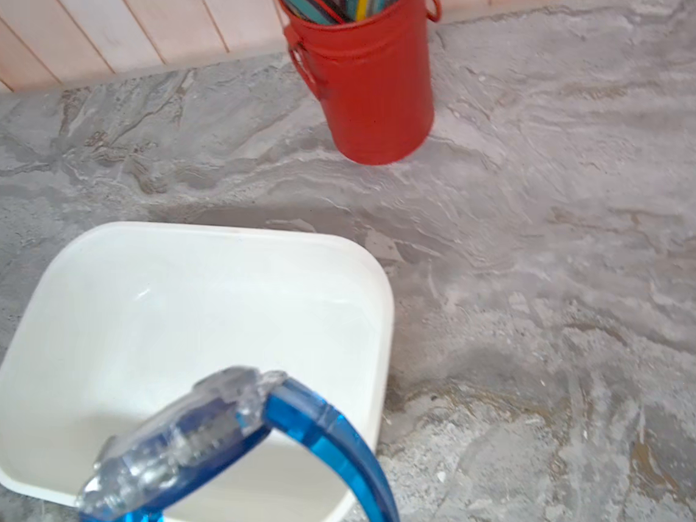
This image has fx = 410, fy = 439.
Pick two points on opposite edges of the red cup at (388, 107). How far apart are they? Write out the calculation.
True span ≈ 10.3 cm
Edges: (362, 21), (403, 157)
Span in the image = √((403 − 362)² + (157 − 21)²) = 142 px
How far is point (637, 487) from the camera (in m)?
0.240
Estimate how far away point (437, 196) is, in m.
0.324
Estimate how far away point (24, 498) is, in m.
0.304
